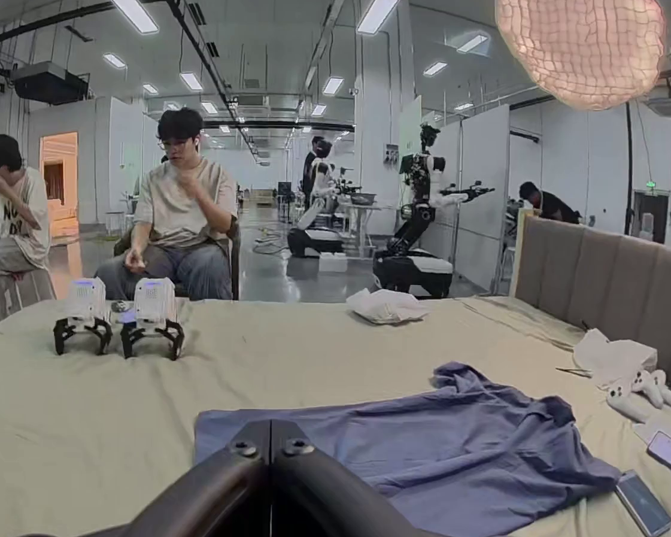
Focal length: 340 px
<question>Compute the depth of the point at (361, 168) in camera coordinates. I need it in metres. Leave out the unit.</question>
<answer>6.02</answer>
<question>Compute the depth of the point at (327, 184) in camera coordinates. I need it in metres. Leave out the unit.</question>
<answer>4.31</answer>
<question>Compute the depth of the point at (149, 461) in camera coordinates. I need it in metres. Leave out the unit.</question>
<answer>0.40</answer>
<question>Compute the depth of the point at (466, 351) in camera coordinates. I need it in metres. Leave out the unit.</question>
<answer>0.88</answer>
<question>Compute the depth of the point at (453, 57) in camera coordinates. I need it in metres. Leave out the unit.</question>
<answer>6.61</answer>
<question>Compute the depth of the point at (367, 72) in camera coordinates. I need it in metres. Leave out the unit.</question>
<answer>5.80</answer>
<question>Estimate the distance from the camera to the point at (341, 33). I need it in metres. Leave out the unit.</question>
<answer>5.98</answer>
